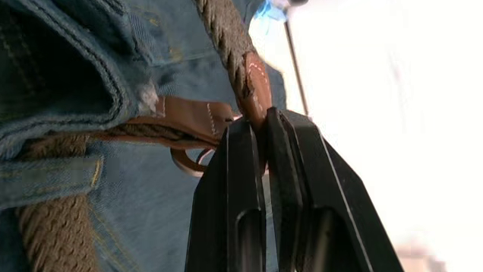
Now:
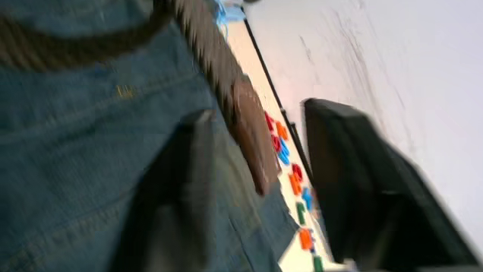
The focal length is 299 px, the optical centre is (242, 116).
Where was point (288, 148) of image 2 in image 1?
hidden
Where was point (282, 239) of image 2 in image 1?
hidden
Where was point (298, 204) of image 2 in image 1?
hidden
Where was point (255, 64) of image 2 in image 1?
[289, 67]
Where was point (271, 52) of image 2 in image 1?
[307, 57]
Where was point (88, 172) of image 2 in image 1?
hidden
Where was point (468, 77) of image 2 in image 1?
out of view
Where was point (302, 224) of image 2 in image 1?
hidden
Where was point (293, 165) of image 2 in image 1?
hidden
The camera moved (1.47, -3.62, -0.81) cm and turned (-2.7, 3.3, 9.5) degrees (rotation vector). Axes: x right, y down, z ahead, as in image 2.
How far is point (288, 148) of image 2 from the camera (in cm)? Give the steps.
Same point in image 1: hidden, so can't triangulate
Estimated depth ~ 64.0 cm
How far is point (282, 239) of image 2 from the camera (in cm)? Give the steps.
Same point in image 1: hidden, so can't triangulate
Estimated depth ~ 44.2 cm
